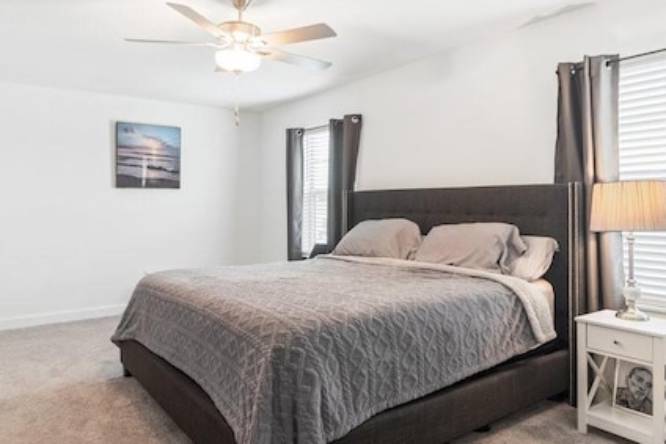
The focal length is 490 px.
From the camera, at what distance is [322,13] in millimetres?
3111

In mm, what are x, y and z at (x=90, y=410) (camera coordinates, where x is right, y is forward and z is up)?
(-1425, 2787, -1106)

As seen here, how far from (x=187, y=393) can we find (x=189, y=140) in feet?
13.4

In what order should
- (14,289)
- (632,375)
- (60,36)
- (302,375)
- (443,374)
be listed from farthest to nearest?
(14,289) → (60,36) → (632,375) → (443,374) → (302,375)

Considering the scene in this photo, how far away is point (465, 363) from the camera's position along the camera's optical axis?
239cm

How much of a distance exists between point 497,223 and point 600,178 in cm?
69

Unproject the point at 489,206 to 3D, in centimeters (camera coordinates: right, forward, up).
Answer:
(112, 355, 11)

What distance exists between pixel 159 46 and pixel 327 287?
7.77 feet

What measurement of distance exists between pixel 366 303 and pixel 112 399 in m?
1.85

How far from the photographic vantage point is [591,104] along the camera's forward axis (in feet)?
9.78

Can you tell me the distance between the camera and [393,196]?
14.1 ft

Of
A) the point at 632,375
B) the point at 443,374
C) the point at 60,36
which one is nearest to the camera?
the point at 443,374

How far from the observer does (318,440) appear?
1.74 meters

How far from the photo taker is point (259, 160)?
6.41 m

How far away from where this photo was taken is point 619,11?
9.82 ft

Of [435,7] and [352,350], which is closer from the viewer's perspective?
[352,350]

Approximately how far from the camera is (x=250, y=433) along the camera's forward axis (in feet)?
5.63

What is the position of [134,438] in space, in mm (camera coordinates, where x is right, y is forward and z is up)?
(-1024, 2453, -1116)

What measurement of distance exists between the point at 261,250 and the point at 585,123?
169 inches

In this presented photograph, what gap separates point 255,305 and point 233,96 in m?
3.78

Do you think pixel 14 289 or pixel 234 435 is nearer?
pixel 234 435

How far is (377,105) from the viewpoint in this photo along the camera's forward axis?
4630 mm

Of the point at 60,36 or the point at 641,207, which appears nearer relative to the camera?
the point at 641,207
